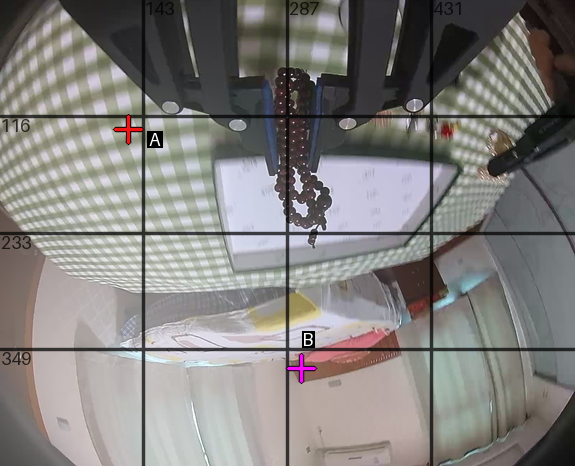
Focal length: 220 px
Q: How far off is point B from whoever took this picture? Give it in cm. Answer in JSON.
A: {"result_cm": 242}
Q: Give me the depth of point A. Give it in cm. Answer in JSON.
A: {"result_cm": 15}
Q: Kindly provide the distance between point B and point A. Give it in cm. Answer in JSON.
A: {"result_cm": 305}
